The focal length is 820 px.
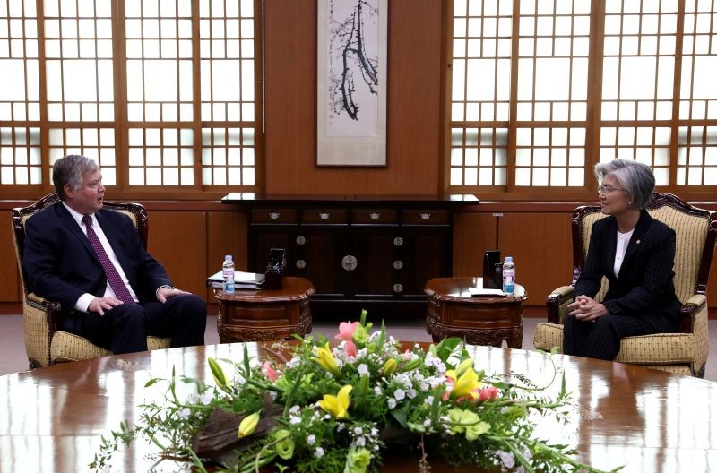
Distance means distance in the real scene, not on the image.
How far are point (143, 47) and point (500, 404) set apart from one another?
5.85 m

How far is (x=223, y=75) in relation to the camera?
6910 millimetres

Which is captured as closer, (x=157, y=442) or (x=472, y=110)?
(x=157, y=442)

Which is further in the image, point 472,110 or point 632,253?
point 472,110

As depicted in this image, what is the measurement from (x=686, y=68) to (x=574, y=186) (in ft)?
4.45

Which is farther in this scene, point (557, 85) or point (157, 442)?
point (557, 85)

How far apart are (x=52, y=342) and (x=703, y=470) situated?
284 centimetres

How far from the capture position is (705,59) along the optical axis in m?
6.84

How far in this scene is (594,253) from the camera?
4.15 meters

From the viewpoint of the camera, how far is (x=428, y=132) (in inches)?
261

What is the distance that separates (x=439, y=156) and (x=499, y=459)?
5204mm

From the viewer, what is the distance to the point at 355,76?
6.56m

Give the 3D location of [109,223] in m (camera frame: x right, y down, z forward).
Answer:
(-1.27, -0.07, 4.17)

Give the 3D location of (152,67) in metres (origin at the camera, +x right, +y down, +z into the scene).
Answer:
(-1.74, -1.43, 6.92)

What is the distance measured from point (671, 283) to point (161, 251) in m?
4.21

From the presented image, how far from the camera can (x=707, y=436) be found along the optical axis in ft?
6.97

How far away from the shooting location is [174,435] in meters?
1.87

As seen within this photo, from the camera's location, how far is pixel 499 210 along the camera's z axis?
21.9ft

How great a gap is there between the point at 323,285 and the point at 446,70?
82.4 inches

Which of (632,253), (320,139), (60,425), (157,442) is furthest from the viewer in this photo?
(320,139)

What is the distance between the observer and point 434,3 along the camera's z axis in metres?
6.53

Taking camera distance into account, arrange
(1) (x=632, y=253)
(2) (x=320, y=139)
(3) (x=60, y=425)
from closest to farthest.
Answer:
(3) (x=60, y=425) → (1) (x=632, y=253) → (2) (x=320, y=139)

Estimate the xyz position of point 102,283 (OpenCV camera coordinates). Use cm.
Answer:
(-125, 23, 399)
